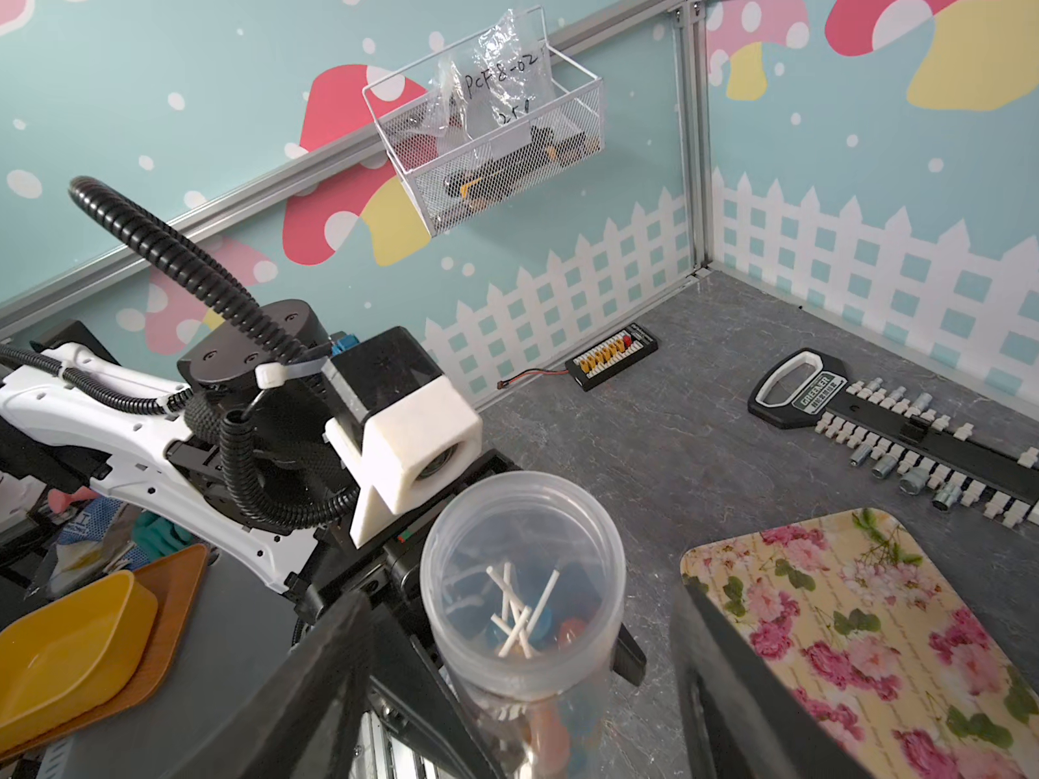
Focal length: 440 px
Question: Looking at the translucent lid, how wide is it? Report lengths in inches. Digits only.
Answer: 2.1

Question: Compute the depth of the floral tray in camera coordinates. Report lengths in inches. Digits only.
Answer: 16.2

